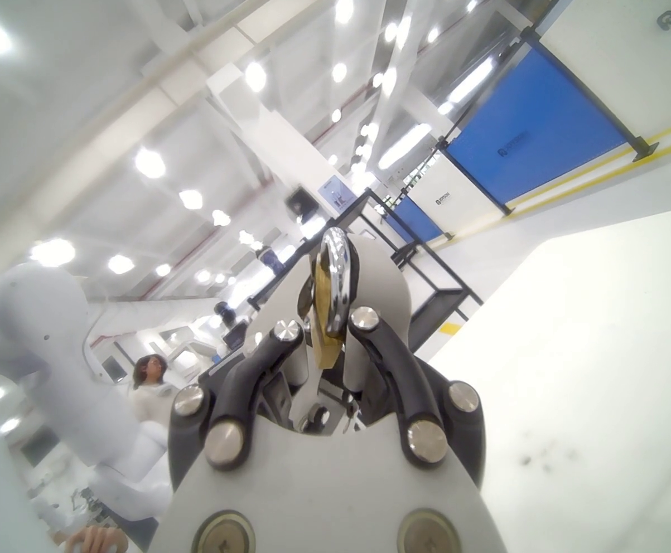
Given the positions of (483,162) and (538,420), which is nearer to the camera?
(538,420)

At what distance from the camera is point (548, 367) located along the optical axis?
345 mm

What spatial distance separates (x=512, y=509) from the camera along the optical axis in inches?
9.87

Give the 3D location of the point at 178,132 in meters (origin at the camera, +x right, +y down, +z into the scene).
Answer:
(-2.004, -1.839, 3.236)

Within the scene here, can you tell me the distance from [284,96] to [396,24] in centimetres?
238.5

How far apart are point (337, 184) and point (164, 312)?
15.987ft

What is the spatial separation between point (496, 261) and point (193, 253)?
549.2cm

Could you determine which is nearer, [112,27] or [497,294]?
[497,294]

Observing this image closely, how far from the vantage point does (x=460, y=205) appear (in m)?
3.064

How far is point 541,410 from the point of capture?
0.308 m

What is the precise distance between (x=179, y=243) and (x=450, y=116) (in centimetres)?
625.8

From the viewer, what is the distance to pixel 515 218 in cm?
249.0

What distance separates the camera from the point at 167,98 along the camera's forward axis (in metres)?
2.520

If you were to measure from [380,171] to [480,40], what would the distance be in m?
3.538

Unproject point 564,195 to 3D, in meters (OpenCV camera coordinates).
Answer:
(1.799, -0.634, 1.970)

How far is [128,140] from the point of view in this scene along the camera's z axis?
2.511 metres

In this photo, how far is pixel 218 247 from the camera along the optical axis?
592.0 cm

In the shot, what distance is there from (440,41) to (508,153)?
167.83 inches

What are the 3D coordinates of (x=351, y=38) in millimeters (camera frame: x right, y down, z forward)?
(239, -3628, 3718)

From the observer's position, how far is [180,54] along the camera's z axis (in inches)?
96.38

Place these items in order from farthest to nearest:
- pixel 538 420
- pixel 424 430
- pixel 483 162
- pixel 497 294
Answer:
1. pixel 483 162
2. pixel 497 294
3. pixel 538 420
4. pixel 424 430

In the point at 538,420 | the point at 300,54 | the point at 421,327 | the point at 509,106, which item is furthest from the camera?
the point at 300,54

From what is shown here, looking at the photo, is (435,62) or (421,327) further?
(435,62)
